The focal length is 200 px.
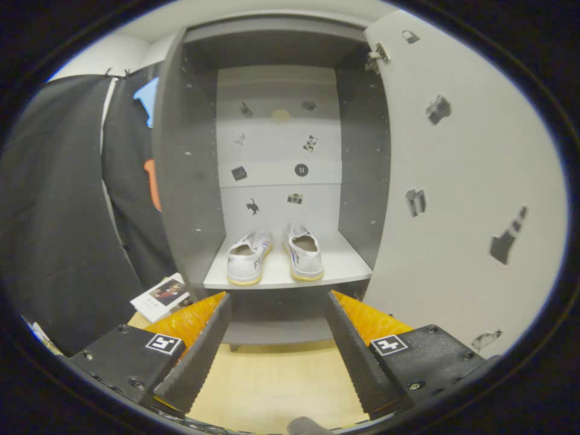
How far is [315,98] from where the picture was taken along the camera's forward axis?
480 mm

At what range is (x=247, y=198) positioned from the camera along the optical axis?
54.3 centimetres

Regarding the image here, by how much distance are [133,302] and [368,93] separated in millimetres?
939

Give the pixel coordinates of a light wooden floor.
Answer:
[270, 386]

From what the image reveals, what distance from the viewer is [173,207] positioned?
26.8cm

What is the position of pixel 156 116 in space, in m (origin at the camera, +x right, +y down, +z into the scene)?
(-0.202, -0.183, 0.206)

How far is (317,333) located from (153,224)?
84.6 cm

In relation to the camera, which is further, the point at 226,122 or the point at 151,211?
the point at 151,211

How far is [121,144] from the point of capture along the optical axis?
0.580m

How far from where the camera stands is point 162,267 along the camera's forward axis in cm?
79.9

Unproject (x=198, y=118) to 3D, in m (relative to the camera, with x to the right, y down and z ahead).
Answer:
(-0.203, -0.262, 0.350)

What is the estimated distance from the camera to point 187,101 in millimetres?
284

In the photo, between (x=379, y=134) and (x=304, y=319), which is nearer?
(x=379, y=134)

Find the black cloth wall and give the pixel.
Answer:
[59,211]

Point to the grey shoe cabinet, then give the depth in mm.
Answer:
(186,181), 319 mm

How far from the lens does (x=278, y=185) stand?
54.2cm

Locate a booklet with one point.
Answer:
[163, 297]

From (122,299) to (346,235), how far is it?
1.092 meters

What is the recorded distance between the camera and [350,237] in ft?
1.656

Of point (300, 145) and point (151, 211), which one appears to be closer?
point (300, 145)

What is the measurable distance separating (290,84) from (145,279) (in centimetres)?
121.9
